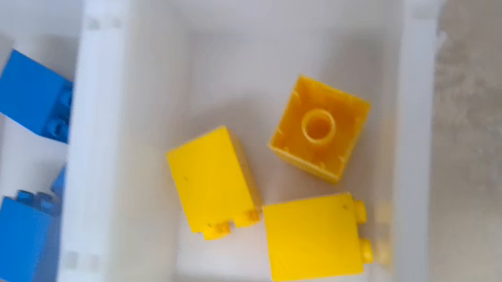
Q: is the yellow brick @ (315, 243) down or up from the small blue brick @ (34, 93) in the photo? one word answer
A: down
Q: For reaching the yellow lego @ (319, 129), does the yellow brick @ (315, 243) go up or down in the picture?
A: up
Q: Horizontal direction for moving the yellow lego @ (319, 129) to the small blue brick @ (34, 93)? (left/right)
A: left
